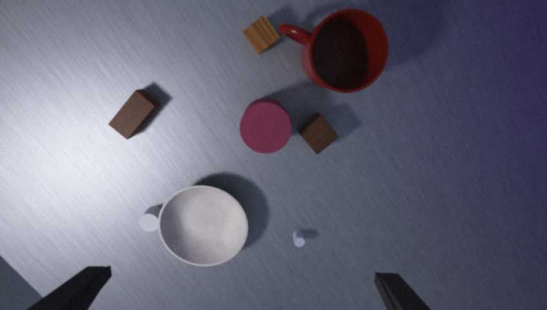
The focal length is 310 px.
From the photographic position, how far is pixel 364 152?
1.450ft

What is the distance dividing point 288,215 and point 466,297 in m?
0.34

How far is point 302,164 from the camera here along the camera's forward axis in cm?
44.4

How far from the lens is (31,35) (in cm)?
39.0

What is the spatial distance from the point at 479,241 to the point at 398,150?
207mm

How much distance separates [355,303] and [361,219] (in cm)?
15.2

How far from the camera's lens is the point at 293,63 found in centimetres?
40.7

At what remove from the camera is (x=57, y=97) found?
1.348 feet

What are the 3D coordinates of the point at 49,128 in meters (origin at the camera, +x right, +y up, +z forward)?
(-0.306, 0.037, 0.422)

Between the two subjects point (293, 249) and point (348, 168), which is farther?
point (293, 249)

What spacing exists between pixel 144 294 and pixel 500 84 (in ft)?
2.01

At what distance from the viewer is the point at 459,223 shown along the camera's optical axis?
476 millimetres

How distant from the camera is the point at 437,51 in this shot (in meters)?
0.41

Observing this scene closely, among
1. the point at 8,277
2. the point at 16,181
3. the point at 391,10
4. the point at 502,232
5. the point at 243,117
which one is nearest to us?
the point at 243,117

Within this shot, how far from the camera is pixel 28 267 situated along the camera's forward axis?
47.8 cm

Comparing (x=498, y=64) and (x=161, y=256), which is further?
(x=161, y=256)

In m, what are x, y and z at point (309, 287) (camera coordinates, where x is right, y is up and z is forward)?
(0.059, -0.215, 0.501)
